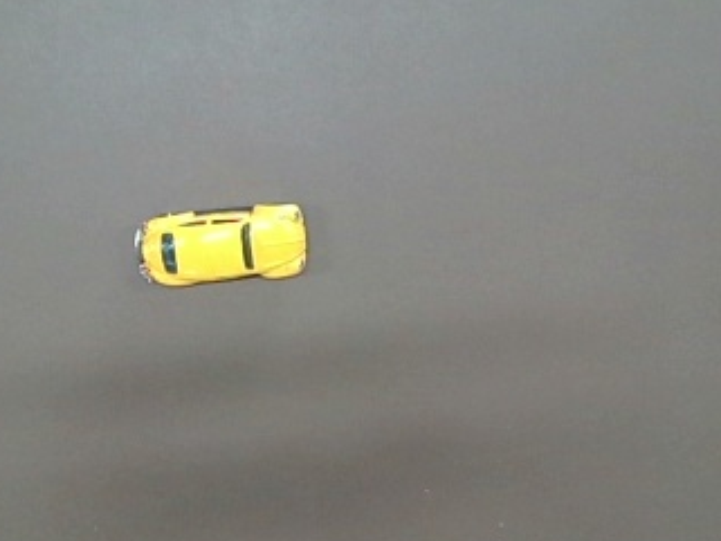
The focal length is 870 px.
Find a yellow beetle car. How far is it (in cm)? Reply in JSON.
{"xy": [239, 241], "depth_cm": 55.2}
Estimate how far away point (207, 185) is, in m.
0.57
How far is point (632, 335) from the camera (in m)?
0.60
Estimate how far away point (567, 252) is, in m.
0.59
